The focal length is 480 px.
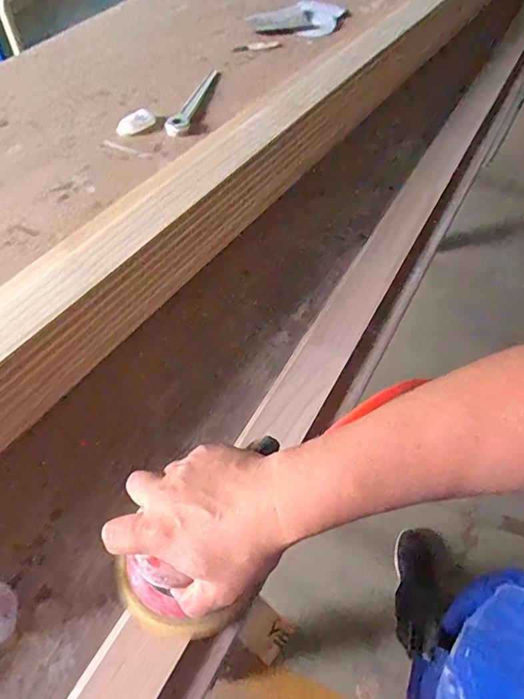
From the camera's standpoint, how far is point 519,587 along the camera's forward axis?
0.346 metres

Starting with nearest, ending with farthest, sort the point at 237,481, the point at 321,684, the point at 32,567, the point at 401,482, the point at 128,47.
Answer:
1. the point at 401,482
2. the point at 237,481
3. the point at 32,567
4. the point at 128,47
5. the point at 321,684

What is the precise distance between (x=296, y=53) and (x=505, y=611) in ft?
3.973

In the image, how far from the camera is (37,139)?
838mm

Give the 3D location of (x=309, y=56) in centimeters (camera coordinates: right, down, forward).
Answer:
(11.3, -70.4, 114.3)

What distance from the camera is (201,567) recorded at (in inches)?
12.43

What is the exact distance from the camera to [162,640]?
38.1cm

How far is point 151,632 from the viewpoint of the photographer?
1.259 feet

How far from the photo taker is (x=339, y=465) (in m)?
0.301

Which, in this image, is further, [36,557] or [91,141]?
[91,141]

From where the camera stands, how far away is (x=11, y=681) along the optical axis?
0.376 m

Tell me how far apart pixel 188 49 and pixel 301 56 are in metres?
0.287

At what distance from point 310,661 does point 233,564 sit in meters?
1.056

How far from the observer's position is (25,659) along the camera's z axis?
0.384 metres

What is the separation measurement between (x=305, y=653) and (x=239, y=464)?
106.5cm

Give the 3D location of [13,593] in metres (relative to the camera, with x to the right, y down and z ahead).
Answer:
(-0.213, 0.210, 0.408)

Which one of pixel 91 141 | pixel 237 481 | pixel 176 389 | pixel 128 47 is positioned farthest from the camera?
pixel 128 47

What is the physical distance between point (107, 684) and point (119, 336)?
322 millimetres

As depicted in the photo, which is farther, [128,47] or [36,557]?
[128,47]

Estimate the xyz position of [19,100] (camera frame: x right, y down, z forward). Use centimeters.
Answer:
(-45.8, -47.1, 90.0)

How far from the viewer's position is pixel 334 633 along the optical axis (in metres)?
1.170

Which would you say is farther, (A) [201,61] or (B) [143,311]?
(A) [201,61]

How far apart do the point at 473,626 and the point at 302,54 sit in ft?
3.977
